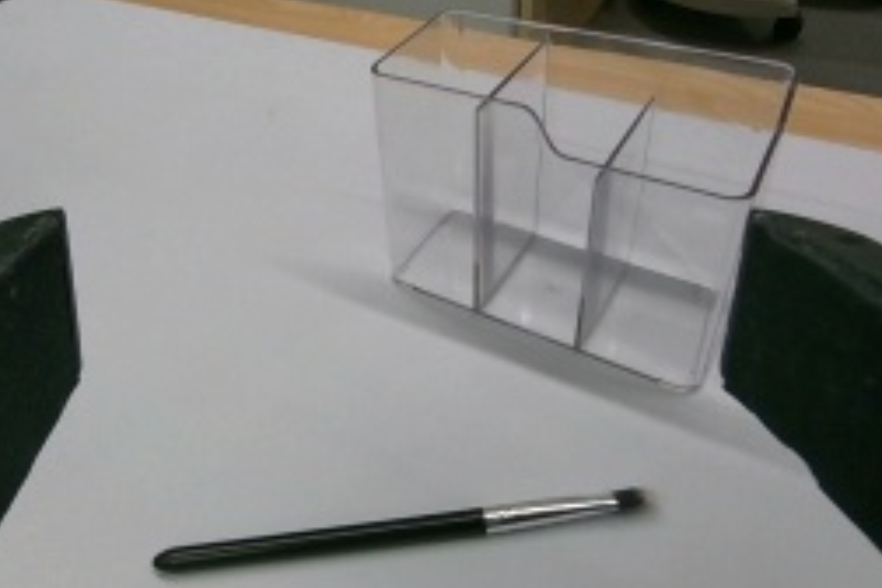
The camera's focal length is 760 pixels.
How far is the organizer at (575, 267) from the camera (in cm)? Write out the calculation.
Actual size ≈ 11.4 cm
Edges: (510, 325), (598, 33)
Size in pixels = √((598 − 510)² + (325 − 33)²) = 305 px
Depth = focal length × actual size / size in pixels = 760 × 11.4 / 305 = 28.4 cm
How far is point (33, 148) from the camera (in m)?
0.46
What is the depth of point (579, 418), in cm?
26.1
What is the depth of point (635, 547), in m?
0.22
